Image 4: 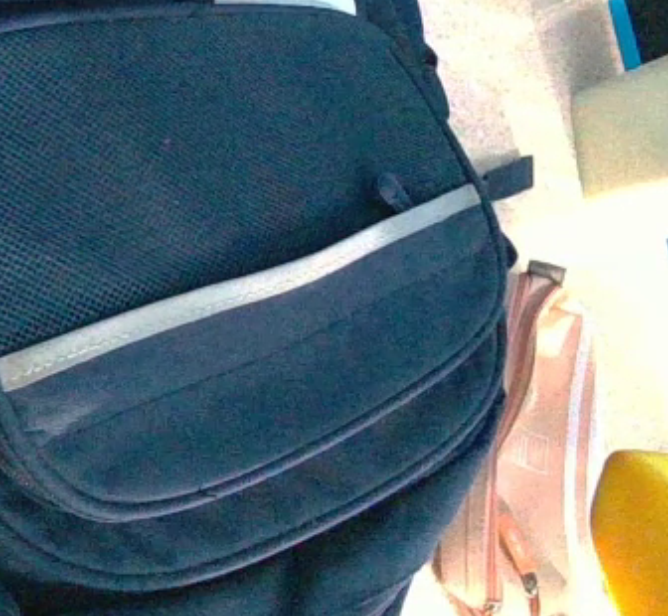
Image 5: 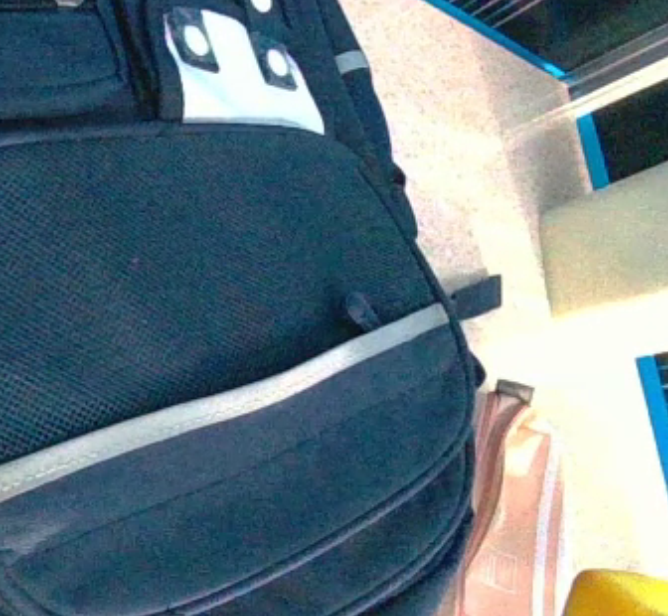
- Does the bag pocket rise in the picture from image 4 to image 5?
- no
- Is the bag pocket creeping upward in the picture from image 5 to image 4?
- yes
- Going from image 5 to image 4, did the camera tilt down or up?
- down
